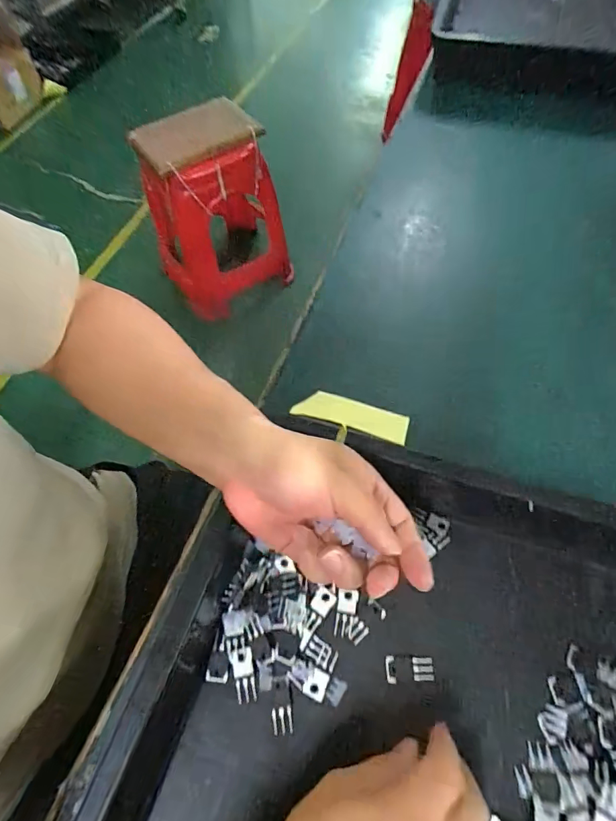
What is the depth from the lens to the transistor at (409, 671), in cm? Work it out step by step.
Edges: (384, 669), (435, 669)
Real size across the line of sight ≈ 3.8 cm
Size in pixels = 435 − 384 = 51 px
Focal length ≈ 440 px
Depth = focal length × real size ÷ size in pixels = 440 × 3.8 ÷ 51 = 32.8 cm
